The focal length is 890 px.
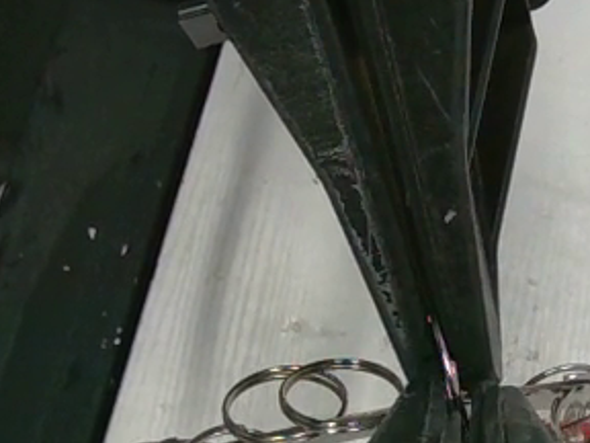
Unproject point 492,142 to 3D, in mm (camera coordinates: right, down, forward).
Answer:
(38, -15, 170)

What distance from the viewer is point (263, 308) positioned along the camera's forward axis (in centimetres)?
35.6

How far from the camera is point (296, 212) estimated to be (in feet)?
1.21

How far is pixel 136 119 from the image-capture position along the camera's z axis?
0.39m

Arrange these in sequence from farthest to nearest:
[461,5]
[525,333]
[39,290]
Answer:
[39,290], [525,333], [461,5]

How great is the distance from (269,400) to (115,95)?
0.14 m

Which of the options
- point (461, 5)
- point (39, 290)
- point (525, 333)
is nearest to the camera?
point (461, 5)

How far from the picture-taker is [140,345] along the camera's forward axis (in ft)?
1.17

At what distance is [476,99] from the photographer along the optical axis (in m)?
0.15

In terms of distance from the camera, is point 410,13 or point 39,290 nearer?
point 410,13

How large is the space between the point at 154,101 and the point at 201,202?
0.05 meters

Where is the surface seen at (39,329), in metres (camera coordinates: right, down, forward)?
(-0.094, 0.042, 0.362)

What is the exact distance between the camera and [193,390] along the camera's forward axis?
34.7 centimetres

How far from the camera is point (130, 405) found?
34.9 centimetres

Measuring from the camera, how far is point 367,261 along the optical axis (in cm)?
14.3

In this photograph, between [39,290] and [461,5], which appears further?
[39,290]

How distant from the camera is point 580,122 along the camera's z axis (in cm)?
37.0

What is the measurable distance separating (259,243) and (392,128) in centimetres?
23.1

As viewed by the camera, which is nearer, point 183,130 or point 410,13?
point 410,13

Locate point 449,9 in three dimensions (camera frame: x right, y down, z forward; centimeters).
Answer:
(2.2, -3.0, 12.7)

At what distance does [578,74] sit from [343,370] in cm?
16.7

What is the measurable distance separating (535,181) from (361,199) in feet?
0.79

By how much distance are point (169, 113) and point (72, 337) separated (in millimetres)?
99
